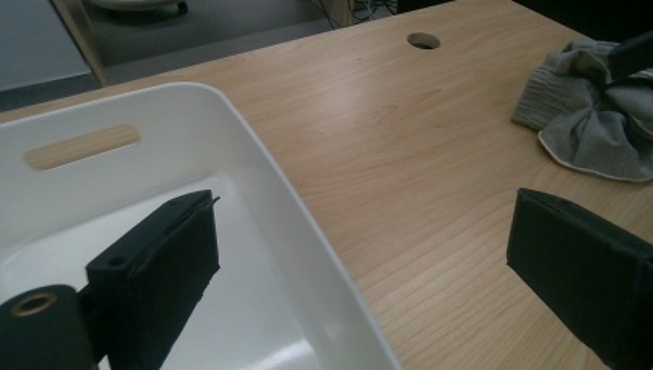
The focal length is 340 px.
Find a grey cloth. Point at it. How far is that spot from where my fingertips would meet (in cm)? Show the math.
Where the fingertips would meet: at (355, 207), depth ≈ 11.4 cm
Grey cloth: at (589, 111), depth ≈ 32.3 cm
Ahead = object depth - fingertip depth = 32.3 - 11.4 = 20.9 cm
Right of the fingertips ≈ 24.5 cm
Down from the fingertips ≈ -7.9 cm
Total distance = sqrt(ahead^2 + right^2 + down^2) = sqrt(20.9^2 + 24.5^2 + (-7.9)^2) = 33.2 cm
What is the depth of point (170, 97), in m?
0.244
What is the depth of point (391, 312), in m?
0.239
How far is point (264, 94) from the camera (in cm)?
39.1
